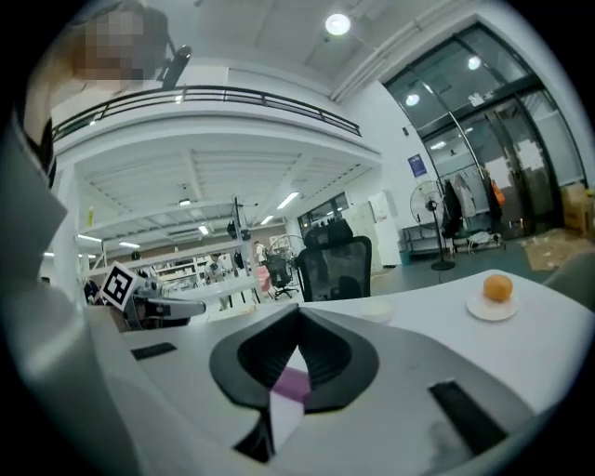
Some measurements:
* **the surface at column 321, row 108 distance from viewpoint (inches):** 102.8
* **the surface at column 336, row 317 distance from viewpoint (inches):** 3.2
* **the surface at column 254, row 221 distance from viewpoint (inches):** 168.8
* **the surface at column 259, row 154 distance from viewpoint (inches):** 88.5
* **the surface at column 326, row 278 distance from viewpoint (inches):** 35.6
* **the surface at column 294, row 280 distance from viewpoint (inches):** 146.0
